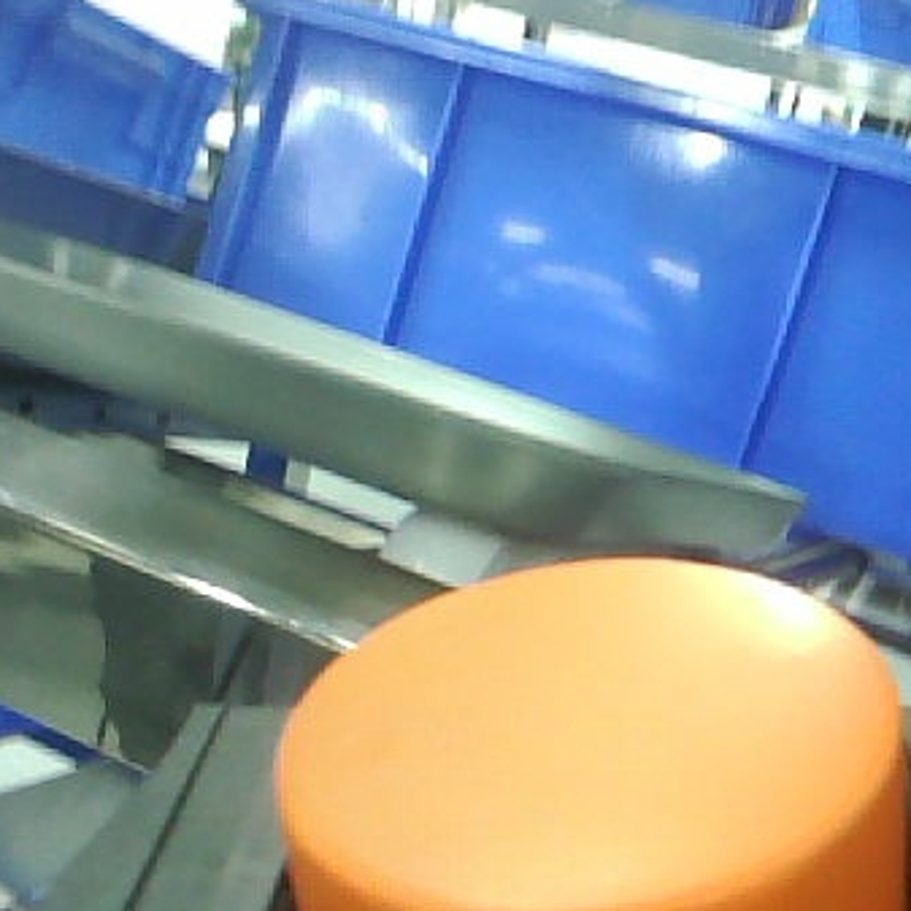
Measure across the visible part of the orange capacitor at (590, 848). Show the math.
Physical span ≈ 3.9 cm
Edges: (290, 848), (906, 848)
Apparent span = 906 - 290 = 616 px
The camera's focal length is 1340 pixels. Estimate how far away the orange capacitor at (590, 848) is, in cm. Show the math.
Depth = focal length * physical span / apparent span = 1340 * 3.9 / 616 = 8.5 cm
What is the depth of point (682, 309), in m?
0.622
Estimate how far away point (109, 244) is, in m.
0.811
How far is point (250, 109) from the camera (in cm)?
68.0
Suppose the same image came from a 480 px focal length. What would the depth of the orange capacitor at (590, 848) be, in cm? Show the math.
Depth = focal length * physical span / apparent span = 480 * 3.9 / 616 = 3.0 cm
